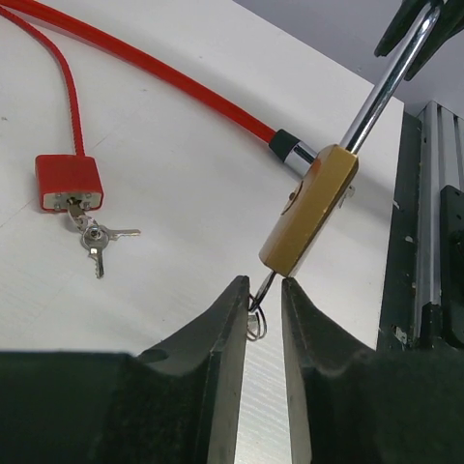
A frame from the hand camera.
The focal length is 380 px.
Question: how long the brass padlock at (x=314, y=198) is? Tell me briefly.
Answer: 4.4 cm.

